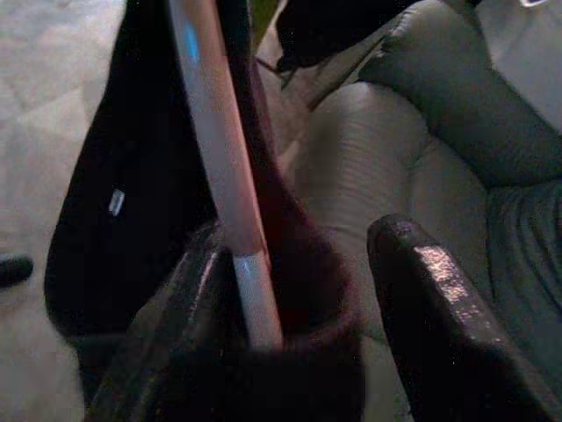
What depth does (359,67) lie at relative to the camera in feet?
2.654

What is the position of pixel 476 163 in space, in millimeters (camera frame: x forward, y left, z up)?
(870, -493, 110)

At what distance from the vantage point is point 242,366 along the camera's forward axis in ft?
0.227

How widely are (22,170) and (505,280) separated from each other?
3.526 feet

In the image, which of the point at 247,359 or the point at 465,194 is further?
the point at 465,194

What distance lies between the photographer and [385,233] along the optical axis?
8.8cm

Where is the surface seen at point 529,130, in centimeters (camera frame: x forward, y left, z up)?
(82.9, -60.0, 18.4)

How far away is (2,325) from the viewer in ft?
2.154

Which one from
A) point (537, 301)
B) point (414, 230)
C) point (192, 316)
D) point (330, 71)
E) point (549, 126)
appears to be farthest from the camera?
point (330, 71)

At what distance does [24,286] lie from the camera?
69.5 centimetres

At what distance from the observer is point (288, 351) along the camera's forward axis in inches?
2.88

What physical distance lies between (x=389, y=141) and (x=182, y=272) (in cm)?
70.0

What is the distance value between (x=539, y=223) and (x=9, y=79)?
1260 millimetres

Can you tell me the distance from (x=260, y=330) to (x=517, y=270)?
2.712ft

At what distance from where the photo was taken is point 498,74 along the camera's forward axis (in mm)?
793

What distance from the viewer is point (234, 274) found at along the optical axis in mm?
73

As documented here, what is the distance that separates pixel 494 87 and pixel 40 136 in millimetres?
1057

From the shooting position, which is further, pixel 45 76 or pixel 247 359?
pixel 45 76

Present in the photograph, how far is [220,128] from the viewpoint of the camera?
6.6cm

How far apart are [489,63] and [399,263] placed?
35.65 inches

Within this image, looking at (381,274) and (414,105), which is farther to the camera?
(414,105)

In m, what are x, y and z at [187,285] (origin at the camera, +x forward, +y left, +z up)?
(0.066, 0.017, -0.015)

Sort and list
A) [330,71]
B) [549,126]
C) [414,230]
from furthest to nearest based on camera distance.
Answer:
1. [330,71]
2. [549,126]
3. [414,230]
